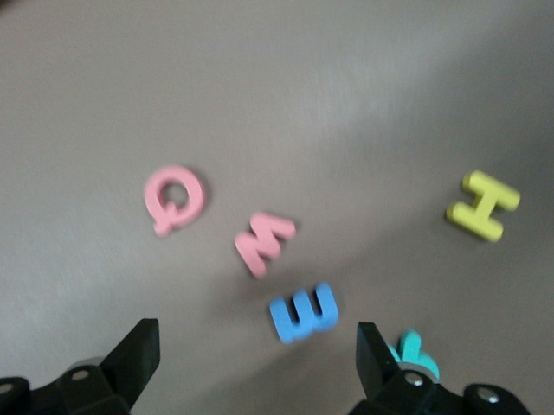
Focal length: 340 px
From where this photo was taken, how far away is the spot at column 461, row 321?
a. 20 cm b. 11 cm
a
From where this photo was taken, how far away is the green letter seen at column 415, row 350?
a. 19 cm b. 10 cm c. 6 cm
a
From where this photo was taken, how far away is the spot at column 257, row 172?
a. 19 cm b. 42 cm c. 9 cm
a
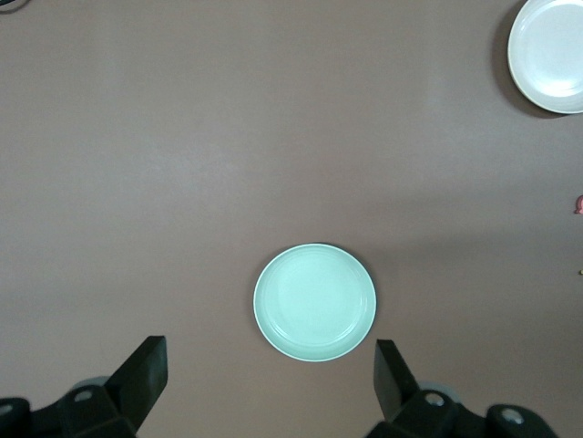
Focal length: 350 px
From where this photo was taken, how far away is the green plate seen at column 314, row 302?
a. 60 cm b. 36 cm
a
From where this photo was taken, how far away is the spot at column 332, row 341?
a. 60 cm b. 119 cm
a
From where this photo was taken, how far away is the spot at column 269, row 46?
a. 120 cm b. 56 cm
b
